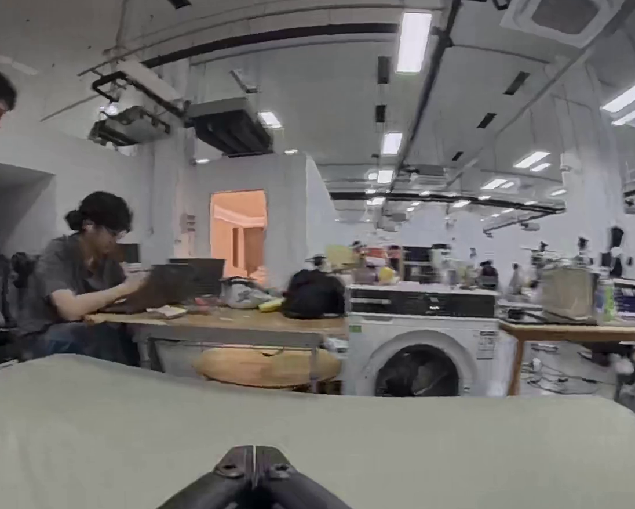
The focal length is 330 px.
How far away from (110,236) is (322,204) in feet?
21.157

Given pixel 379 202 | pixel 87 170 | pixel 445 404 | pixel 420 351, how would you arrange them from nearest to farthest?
pixel 445 404
pixel 420 351
pixel 87 170
pixel 379 202

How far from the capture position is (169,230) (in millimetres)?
5653

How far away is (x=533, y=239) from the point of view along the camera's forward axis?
22.953 ft

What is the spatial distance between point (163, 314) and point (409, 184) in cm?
818.8

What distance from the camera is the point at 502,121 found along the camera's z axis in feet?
24.551

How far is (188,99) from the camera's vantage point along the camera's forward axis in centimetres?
544.0

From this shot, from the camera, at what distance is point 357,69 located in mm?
6419

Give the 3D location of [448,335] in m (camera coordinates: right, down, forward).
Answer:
(0.489, 0.277, 1.141)

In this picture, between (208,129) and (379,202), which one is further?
(379,202)

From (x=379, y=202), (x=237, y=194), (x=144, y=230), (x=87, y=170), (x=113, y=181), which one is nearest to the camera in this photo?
(x=87, y=170)

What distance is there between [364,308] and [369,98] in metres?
7.508

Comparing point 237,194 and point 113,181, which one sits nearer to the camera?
point 113,181

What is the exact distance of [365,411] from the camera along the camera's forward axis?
75.2cm

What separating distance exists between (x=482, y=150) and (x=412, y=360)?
8.509 meters

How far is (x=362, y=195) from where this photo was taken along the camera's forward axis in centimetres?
828.6

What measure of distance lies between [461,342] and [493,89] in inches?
305.94

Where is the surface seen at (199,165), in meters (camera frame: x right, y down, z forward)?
(-2.325, -1.871, 6.316)

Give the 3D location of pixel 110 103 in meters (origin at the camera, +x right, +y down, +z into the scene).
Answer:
(-3.272, -2.688, 4.444)

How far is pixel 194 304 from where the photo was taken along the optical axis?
4.100ft

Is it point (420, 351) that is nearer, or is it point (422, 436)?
point (422, 436)

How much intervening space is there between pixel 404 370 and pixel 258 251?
5.768 meters

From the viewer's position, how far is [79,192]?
420.4 centimetres
